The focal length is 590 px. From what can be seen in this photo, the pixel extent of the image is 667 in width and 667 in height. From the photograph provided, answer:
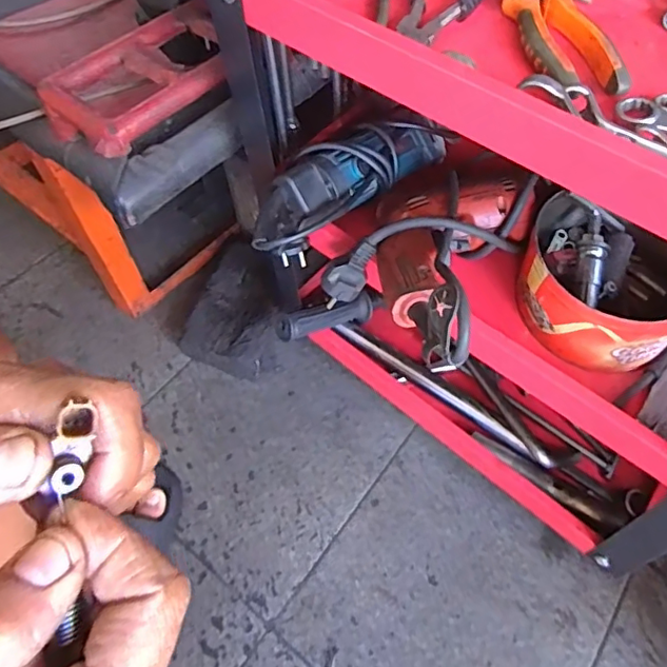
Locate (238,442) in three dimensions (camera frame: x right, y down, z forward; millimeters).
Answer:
(-106, 117, 796)

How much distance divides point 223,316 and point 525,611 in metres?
0.502

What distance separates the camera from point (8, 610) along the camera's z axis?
19.6cm

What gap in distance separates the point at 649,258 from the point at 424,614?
449mm

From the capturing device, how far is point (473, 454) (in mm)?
693

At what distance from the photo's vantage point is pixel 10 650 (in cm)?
19.4

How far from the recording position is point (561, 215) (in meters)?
0.532

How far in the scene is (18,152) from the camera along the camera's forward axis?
854 mm

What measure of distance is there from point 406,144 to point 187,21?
0.802 ft

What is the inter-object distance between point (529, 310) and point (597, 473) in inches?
10.97

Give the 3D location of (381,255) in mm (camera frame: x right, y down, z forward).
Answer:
(44, -71, 483)

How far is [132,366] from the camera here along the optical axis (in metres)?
0.851

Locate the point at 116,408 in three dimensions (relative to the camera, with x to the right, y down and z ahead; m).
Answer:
(-0.073, 0.021, 0.232)

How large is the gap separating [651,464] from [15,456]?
428 mm

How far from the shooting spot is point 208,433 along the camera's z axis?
80.4 cm

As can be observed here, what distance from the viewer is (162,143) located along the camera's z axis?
538 mm

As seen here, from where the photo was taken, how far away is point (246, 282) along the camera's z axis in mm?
857

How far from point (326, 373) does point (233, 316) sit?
0.475 ft
